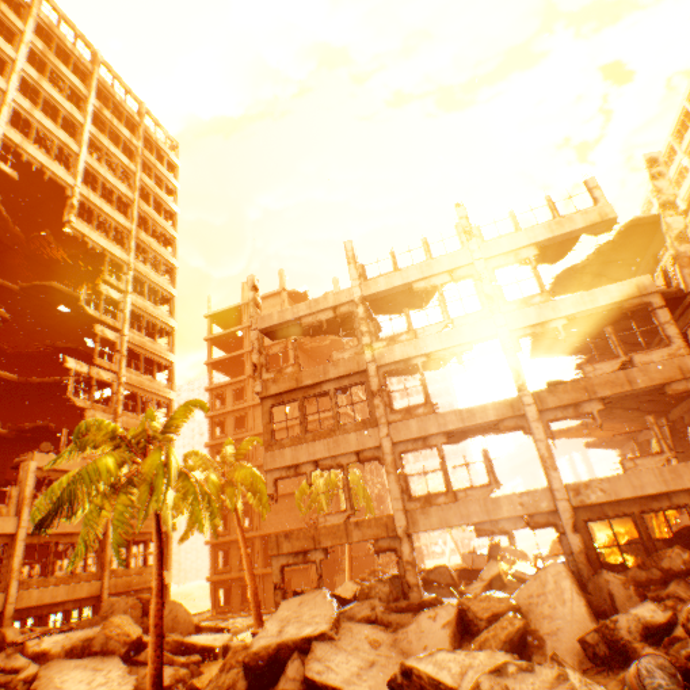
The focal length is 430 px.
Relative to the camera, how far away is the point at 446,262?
17.6 meters

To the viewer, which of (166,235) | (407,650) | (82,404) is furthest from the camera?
(166,235)

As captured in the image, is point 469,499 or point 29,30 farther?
point 29,30

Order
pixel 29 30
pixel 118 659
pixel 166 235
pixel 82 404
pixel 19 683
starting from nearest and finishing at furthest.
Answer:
pixel 19 683
pixel 118 659
pixel 82 404
pixel 29 30
pixel 166 235

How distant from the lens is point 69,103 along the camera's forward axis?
30018 millimetres

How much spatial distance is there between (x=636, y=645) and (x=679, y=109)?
203 feet

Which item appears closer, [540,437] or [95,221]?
[540,437]

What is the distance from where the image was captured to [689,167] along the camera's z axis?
5046 cm

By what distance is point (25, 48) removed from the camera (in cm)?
2721

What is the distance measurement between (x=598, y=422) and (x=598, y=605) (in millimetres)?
5206

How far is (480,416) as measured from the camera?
14969 millimetres

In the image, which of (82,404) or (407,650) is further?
(82,404)

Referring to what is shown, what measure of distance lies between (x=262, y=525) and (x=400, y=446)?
96.6ft

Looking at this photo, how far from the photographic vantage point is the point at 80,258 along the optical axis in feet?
99.5

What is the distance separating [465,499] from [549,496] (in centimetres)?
251

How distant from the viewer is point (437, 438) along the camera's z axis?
1529 centimetres

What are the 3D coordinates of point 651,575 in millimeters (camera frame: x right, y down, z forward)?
(8063, 6075, 11649)

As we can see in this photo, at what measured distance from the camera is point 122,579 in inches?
936

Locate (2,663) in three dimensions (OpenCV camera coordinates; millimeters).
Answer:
(-11387, 10552, 14250)

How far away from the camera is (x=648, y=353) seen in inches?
555

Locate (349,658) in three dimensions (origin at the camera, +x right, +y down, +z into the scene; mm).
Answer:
(83, 7790, 10864)

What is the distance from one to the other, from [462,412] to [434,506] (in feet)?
10.8

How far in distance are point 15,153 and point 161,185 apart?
44.8 feet
